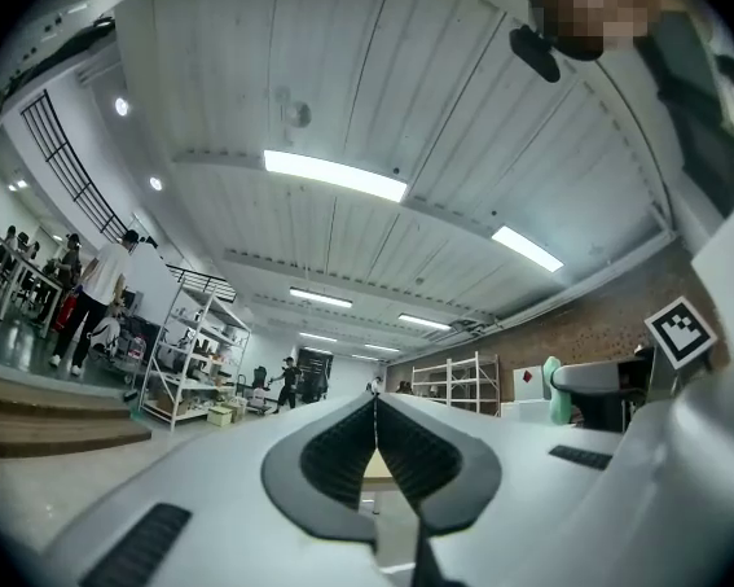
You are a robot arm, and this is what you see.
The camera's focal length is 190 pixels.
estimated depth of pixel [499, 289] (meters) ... 3.242
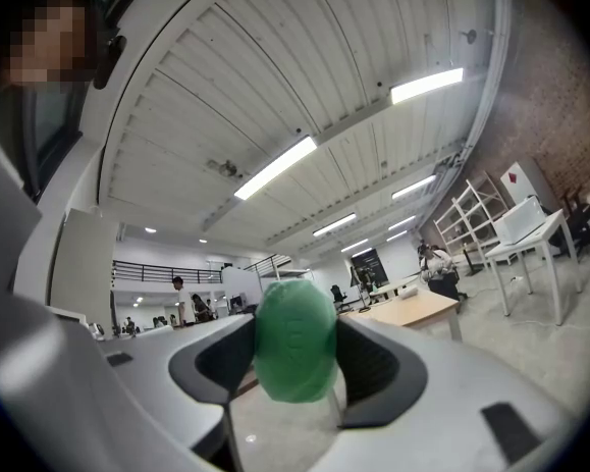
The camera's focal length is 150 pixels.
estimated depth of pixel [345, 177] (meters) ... 2.950
